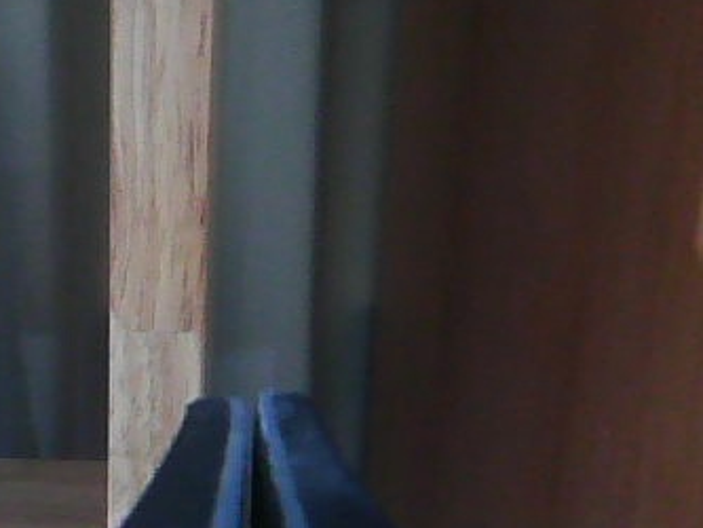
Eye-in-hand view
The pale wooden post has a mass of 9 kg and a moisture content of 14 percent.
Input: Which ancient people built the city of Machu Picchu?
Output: Machu Picchu was built by the Inca.
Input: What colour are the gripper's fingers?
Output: They are dark blue.
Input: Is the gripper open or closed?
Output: The gripper is closed or very nearly closed, with only a thin gap between its fingers.
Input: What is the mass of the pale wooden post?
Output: The pale wooden post has a mass of 9 kg.
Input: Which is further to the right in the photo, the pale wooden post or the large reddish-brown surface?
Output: The large reddish-brown surface
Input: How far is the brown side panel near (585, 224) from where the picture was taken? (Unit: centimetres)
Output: about 41.5 cm
